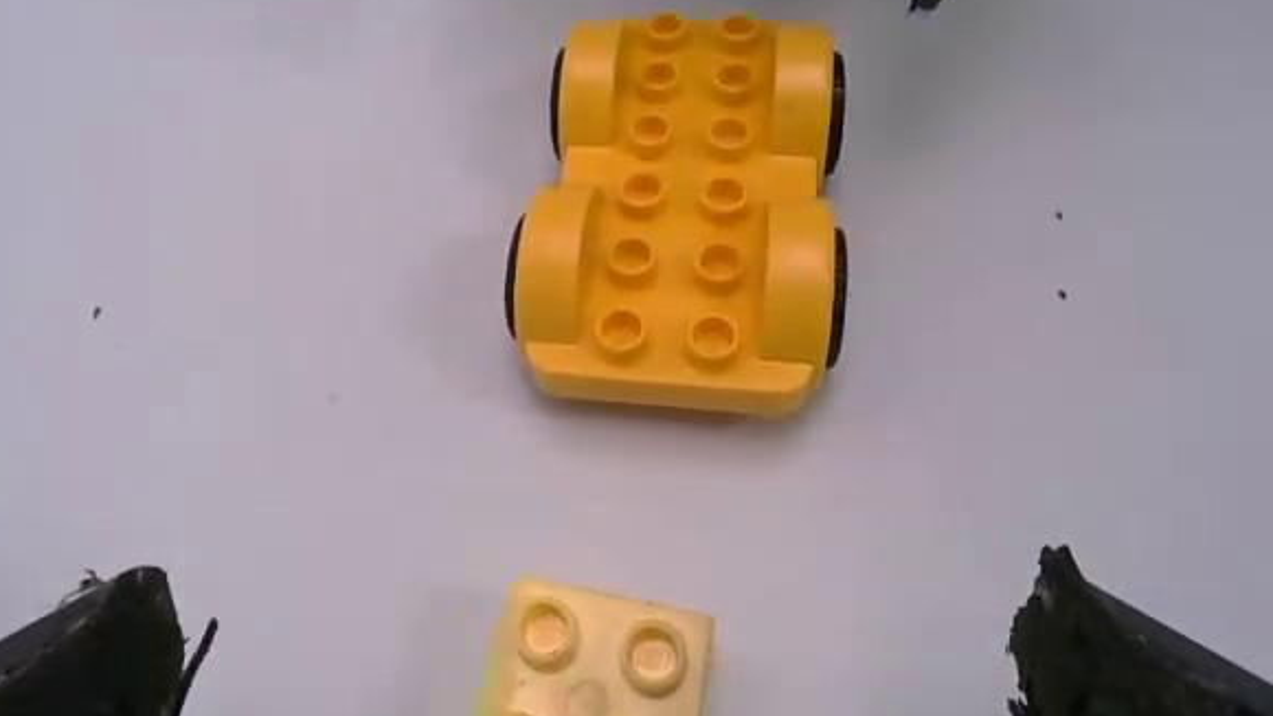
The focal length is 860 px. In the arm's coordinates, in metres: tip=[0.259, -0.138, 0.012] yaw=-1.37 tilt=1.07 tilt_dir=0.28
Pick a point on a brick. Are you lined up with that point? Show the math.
Brick: at (587, 712)
Going straight down, the gripper lands at: (631, 685)
Gap right in the image ≈ -0.007 m
Gap up in the image ≈ -0.003 m
Image right, in the arm's axes = (cos(yaw), sin(yaw)) = (cos(-1.37), sin(-1.37)) = (0.199, -0.980)
Image up, in the arm's axes = (-sin(yaw), cos(yaw)) = (0.980, 0.199)
Move = gap right × image right + gap up × image up = -0.007 × (0.199, -0.980) + (-0.003) × (0.980, 0.199) = (-0.004, 0.006) m
Goal = tip + move = (0.259, -0.138) + (-0.004, 0.006) = (0.255, -0.132) m
Length of the move = √((-0.004)² + 0.006²) = 0.007 m
Lined up (within 0.02 m)? 0.007 < 0.02, so yes
